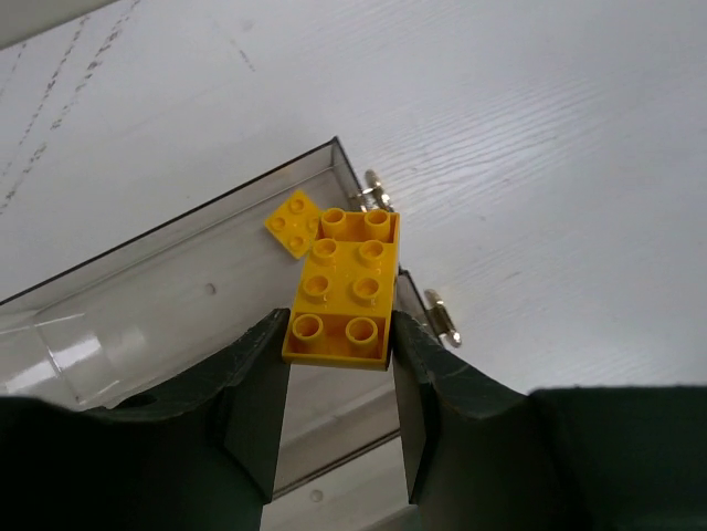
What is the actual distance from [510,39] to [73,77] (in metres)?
0.291

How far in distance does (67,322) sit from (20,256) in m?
0.052

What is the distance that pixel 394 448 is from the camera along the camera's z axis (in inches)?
11.69

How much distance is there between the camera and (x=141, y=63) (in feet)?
0.912

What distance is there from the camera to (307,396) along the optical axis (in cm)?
29.2

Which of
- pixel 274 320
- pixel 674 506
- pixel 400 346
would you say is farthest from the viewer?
pixel 274 320

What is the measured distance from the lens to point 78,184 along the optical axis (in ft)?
0.911

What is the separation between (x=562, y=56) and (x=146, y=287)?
1.062ft

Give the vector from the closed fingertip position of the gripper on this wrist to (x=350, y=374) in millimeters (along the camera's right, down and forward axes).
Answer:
(2, 53, 144)

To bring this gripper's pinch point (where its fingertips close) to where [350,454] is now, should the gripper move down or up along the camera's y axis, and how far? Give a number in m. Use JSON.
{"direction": "down", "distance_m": 0.108}

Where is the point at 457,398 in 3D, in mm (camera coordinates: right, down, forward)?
(17, 21, 73)

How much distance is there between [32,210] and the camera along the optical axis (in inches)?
10.88

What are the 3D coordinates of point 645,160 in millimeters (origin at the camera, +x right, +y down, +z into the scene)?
(205, -79, 304)

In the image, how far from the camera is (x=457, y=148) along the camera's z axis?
29.5 centimetres

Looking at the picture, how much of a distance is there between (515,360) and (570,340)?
4.3 centimetres

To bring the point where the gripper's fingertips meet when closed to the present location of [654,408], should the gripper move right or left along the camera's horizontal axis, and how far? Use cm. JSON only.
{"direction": "right", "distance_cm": 2.9}

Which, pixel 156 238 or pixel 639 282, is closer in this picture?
pixel 156 238

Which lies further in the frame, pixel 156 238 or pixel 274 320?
pixel 156 238

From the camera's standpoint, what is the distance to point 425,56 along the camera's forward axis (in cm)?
29.1

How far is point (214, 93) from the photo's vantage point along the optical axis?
28.2 centimetres

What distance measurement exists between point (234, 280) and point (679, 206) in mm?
318

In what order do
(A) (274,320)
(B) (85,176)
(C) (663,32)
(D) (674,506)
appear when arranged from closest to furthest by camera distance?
(D) (674,506) → (A) (274,320) → (B) (85,176) → (C) (663,32)

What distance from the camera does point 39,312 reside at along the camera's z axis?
0.911 ft

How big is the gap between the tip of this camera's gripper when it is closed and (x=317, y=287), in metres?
0.014

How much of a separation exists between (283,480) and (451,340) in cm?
15.1

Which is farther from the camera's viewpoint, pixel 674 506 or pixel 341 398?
pixel 341 398

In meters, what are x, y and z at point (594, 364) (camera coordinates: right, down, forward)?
(0.170, 0.066, 0.306)
